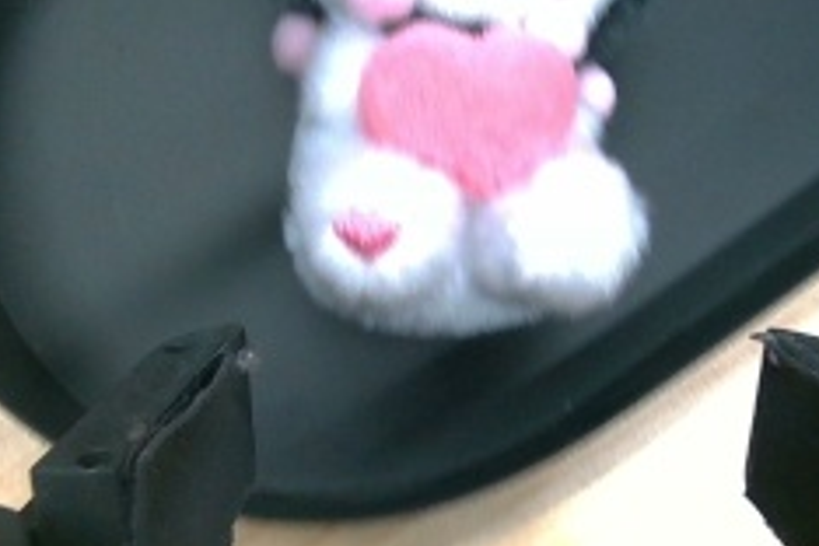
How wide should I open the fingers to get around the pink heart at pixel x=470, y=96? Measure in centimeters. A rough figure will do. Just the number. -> 2
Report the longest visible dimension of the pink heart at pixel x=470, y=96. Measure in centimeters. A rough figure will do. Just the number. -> 3
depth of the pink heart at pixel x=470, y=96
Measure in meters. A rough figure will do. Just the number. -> 0.11
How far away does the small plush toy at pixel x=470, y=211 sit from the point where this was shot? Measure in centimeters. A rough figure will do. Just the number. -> 11
